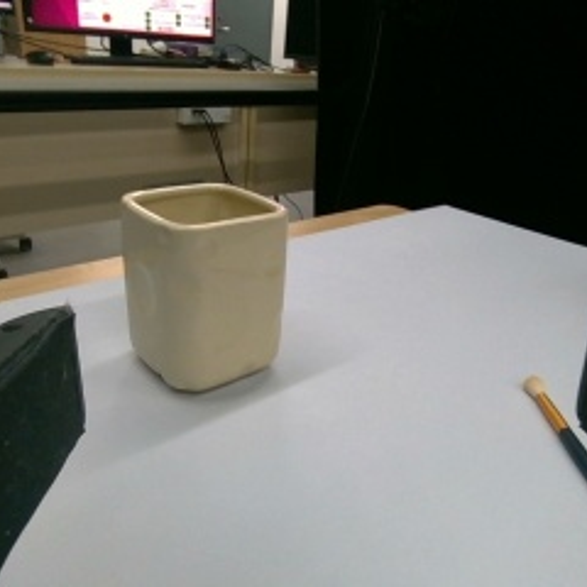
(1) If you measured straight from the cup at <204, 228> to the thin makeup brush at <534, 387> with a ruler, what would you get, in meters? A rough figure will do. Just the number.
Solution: 0.23
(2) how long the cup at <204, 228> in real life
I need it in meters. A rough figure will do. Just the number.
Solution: 0.13
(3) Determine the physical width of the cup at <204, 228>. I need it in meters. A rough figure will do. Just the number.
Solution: 0.09
